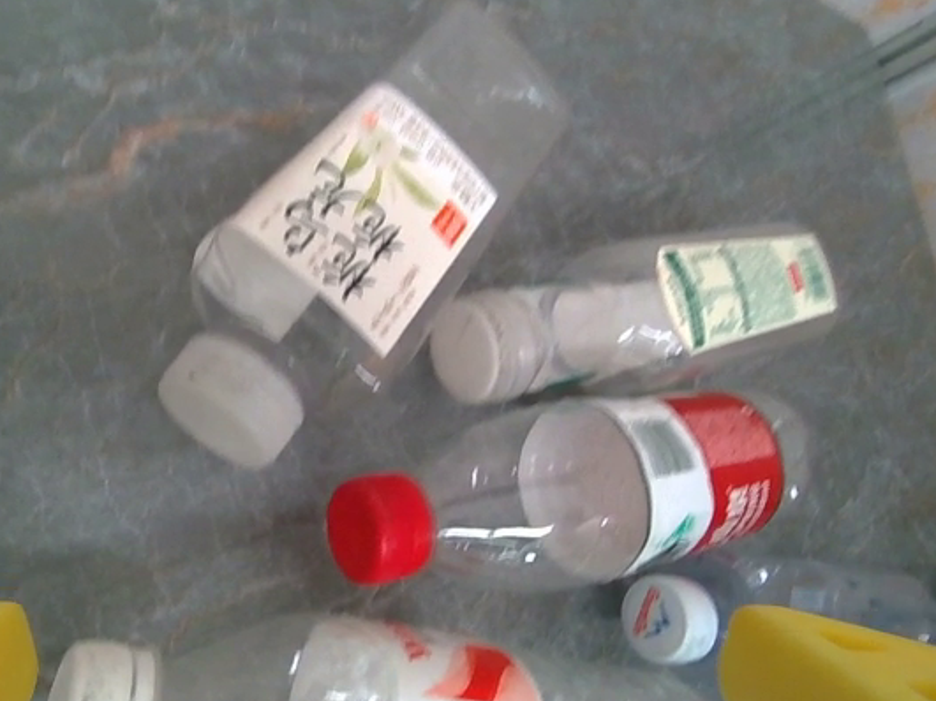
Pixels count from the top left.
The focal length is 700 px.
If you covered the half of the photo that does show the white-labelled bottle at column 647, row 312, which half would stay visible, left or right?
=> left
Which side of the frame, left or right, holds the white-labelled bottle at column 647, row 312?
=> right
